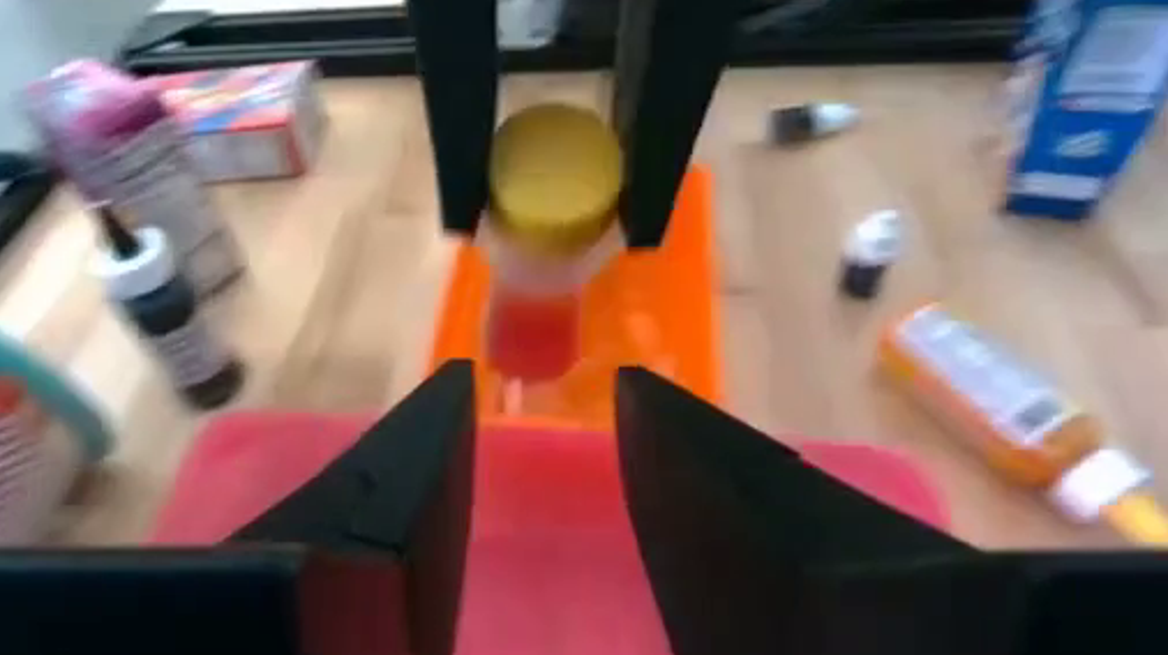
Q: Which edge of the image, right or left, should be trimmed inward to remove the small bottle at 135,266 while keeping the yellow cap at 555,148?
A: left
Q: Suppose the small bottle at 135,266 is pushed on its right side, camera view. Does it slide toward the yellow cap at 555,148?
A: no
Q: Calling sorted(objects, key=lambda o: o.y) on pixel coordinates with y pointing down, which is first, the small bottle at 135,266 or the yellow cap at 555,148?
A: the yellow cap
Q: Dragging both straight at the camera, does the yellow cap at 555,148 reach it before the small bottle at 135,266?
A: yes
